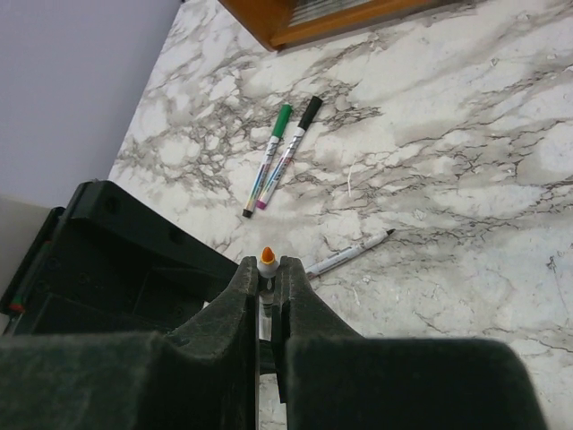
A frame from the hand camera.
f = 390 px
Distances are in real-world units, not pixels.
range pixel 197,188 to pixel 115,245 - 14.3 inches
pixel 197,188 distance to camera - 20.8 inches
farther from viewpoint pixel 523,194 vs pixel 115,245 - pixel 523,194
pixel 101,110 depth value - 29.4 inches
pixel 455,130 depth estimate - 12.7 inches
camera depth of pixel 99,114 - 29.4 inches
